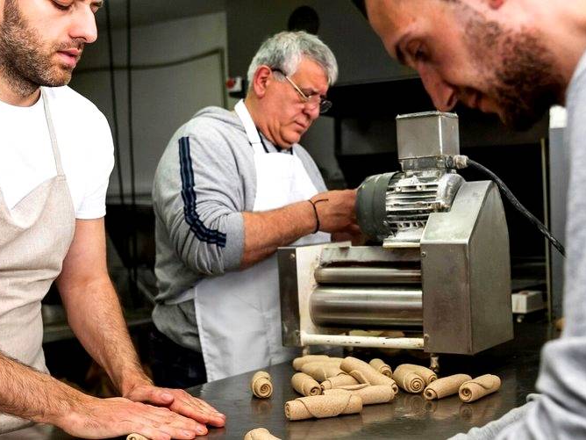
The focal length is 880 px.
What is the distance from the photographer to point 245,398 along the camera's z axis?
168cm

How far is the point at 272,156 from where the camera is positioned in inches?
101

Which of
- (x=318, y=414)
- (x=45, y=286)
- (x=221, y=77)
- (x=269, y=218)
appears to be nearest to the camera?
(x=318, y=414)

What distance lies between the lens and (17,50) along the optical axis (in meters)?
1.70

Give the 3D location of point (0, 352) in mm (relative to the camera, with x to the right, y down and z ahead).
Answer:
(-514, 233, 1550)

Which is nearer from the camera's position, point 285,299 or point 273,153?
point 285,299

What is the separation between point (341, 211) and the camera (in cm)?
237

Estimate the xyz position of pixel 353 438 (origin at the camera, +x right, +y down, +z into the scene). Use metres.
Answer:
(0.10, 0.34, 1.38)

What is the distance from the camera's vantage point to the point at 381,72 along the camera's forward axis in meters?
3.37

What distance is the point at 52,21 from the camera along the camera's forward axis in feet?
5.64

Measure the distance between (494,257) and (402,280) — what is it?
8.0 inches

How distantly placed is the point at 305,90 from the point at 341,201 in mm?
403

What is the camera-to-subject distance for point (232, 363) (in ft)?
7.88

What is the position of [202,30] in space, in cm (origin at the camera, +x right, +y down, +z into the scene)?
(-43, -90, 417)

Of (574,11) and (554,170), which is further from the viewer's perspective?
(554,170)

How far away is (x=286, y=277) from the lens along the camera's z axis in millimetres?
2035

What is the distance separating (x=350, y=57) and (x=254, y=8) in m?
0.66

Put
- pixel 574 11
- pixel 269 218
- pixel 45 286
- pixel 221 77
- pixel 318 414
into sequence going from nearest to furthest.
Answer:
pixel 574 11
pixel 318 414
pixel 45 286
pixel 269 218
pixel 221 77

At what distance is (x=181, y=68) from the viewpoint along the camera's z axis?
4260 mm

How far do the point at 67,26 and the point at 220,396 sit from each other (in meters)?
0.78

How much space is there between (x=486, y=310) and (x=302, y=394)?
1.44ft

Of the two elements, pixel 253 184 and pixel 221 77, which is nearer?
pixel 253 184

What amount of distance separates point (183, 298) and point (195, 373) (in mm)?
217
